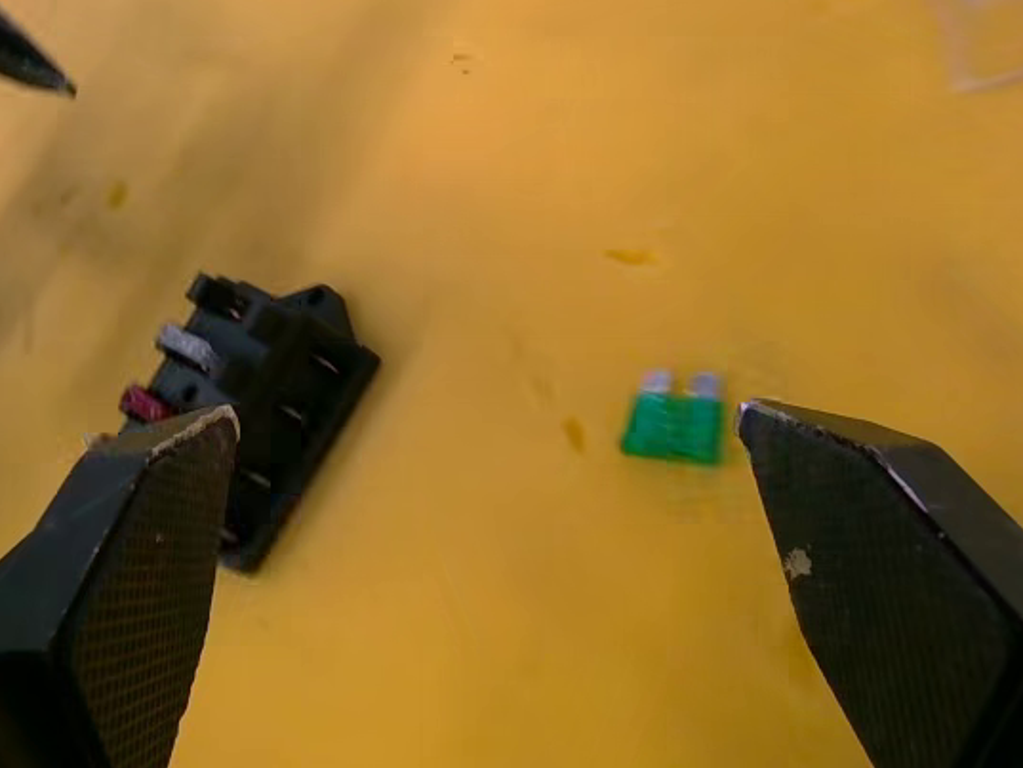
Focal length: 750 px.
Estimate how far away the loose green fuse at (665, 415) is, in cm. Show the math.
Real size ≈ 1.7 cm
Edges: (630, 412), (723, 420)
Size in pixels = sqrt((723 - 630)^2 + (420 - 412)^2) = 93 px
Distance from the camera = focal length * real size / size in pixels = 750 * 1.7 / 93 = 13.7 cm
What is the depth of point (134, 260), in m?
0.270
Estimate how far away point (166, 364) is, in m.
0.192
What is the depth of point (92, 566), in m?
0.062
